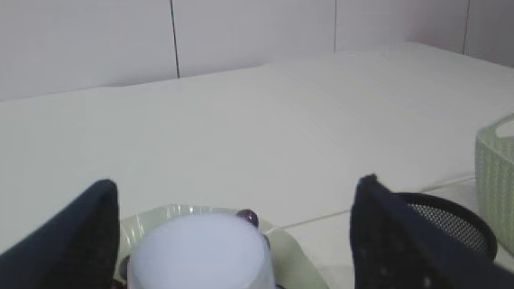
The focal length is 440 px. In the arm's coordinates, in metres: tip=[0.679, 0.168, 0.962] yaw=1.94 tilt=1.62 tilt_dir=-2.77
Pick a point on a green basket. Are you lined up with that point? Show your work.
Green basket: pixel (494, 151)
Going straight down, the gripper lands at: (234, 226)
Error right in the image ≈ 0.225 m
Error up in the image ≈ 0.251 m
Image right, in the arm's axes = (cos(yaw), sin(yaw)) = (cos(1.94), sin(1.94)) = (-0.361, 0.933)
Image up, in the arm's axes = (-sin(yaw), cos(yaw)) = (-0.933, -0.361)
Move = error right × image right + error up × image up = 0.225 × (-0.361, 0.933) + 0.251 × (-0.933, -0.361) = (-0.315, 0.119) m
Target = tip + move = (0.679, 0.168) + (-0.315, 0.119) = (0.364, 0.287) m
Distance to move = √((-0.315)² + 0.119²) = 0.337 m
Lined up (within 0.02 m)? 0.337 ≥ 0.02, so no
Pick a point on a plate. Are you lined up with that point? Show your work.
Plate: pixel (296, 273)
Going straight down, the gripper lands at: (234, 226)
Error right in the image ≈ 0.042 m
Error up in the image ≈ 0.168 m (measured parallel to the ground, though from here the point appears below the landing spot)
Image right, in the arm's axes = (cos(yaw), sin(yaw)) = (cos(1.94), sin(1.94)) = (-0.361, 0.933)
Image up, in the arm's axes = (-sin(yaw), cos(yaw)) = (-0.933, -0.361)
Move = error right × image right + error up × image up = 0.042 × (-0.361, 0.933) + 0.168 × (-0.933, -0.361) = (-0.172, -0.021) m
Target = tip + move = (0.679, 0.168) + (-0.172, -0.021) = (0.507, 0.147) m
Distance to move = √((-0.172)² + (-0.021)²) = 0.173 m
Lined up (within 0.02 m)? 0.173 ≥ 0.02, so no
